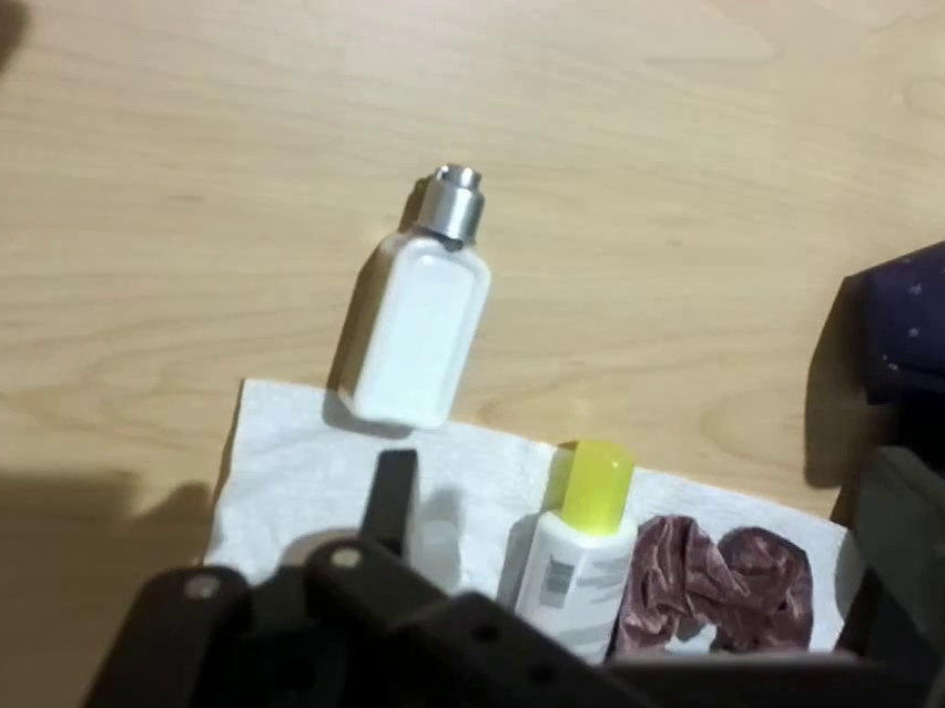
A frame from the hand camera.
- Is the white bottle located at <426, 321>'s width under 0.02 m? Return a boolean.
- false
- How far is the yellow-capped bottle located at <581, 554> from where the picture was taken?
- Approximately 0.284 m.
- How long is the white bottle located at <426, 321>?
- It comes to about 0.082 m.
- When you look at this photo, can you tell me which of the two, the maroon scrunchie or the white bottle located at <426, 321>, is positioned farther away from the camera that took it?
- The maroon scrunchie is further.
